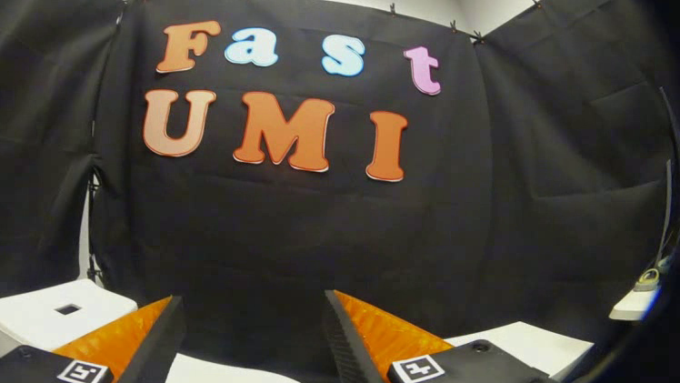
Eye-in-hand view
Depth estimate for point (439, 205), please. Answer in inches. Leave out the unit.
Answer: 48.7
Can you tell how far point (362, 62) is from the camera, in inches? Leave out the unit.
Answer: 48.0
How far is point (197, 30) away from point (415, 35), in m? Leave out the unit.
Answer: 1.106
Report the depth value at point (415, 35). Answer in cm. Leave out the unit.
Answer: 131.1
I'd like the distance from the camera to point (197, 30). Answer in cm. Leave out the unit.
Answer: 113.6
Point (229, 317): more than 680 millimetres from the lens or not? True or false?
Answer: True.
